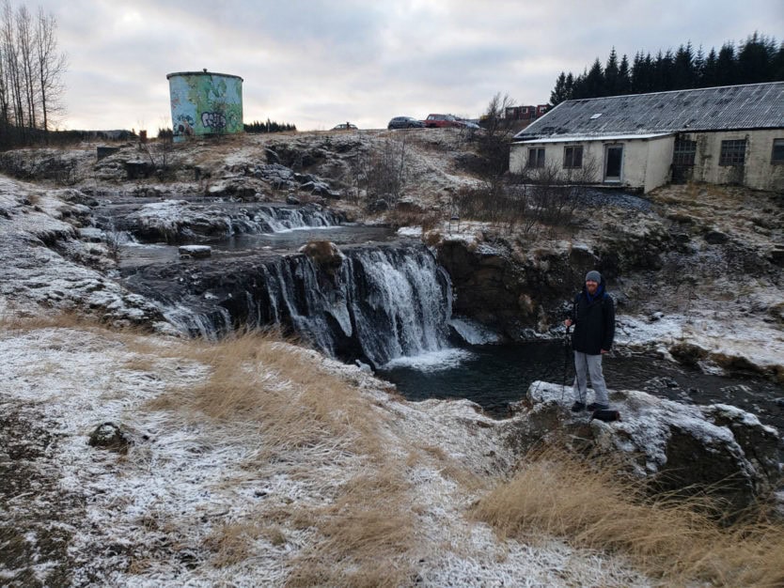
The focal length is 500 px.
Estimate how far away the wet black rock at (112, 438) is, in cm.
439.1
